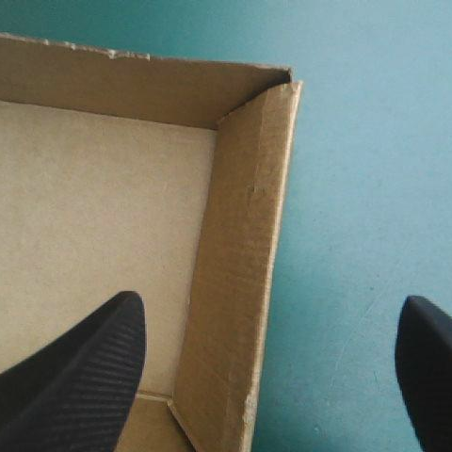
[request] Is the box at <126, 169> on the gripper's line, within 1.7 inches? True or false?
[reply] False
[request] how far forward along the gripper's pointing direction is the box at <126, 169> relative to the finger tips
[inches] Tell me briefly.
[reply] 7.5 inches from the fingertips.
